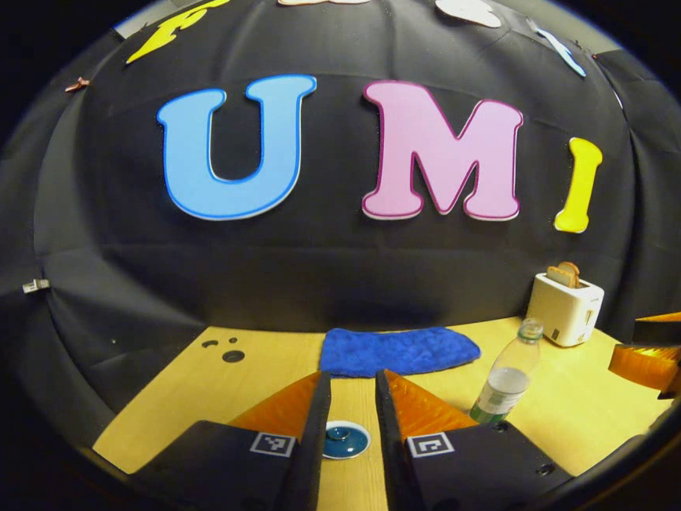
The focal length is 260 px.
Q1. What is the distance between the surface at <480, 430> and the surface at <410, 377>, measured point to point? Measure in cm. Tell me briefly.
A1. I'd say 42.7 cm.

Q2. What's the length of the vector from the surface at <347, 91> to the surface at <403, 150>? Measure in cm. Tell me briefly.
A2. ~17.0 cm

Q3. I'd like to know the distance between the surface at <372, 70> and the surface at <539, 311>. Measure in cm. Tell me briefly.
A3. roughly 76.2 cm

